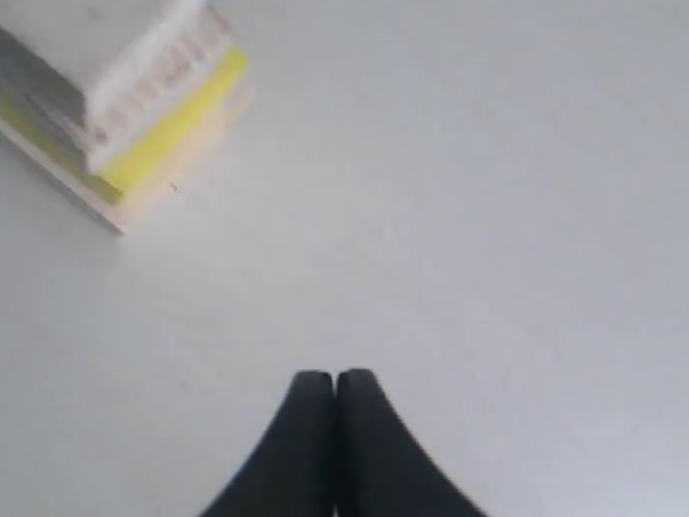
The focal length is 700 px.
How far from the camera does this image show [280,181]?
0.367 meters

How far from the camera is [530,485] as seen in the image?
16.39 inches

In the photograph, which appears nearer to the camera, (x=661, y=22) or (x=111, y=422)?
(x=111, y=422)

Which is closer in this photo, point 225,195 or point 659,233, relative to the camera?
point 225,195

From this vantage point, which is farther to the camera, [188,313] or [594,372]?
[594,372]

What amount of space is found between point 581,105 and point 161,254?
265 millimetres

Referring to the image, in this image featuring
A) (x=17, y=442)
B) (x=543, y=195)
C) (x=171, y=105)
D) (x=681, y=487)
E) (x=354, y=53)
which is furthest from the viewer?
(x=681, y=487)

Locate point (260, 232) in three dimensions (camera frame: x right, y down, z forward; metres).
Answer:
(-0.044, -0.014, 0.364)

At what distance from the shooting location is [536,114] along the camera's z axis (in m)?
0.418

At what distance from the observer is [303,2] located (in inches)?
14.61

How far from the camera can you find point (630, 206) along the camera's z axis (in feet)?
1.438

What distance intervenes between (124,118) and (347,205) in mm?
223

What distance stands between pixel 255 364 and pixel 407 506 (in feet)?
0.957

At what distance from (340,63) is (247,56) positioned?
2.00 inches

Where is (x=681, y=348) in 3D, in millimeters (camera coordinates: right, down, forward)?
(210, 56, 450)

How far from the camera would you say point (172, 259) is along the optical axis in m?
0.350

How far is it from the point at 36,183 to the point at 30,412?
10.7 centimetres

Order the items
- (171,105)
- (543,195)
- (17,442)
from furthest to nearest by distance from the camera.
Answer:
(543,195), (17,442), (171,105)

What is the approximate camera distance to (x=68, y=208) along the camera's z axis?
334 millimetres

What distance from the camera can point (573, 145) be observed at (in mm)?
425

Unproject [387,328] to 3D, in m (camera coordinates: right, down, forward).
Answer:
(0.023, 0.039, 0.387)

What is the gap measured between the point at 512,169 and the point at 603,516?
214 mm

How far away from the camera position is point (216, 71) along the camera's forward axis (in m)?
0.215
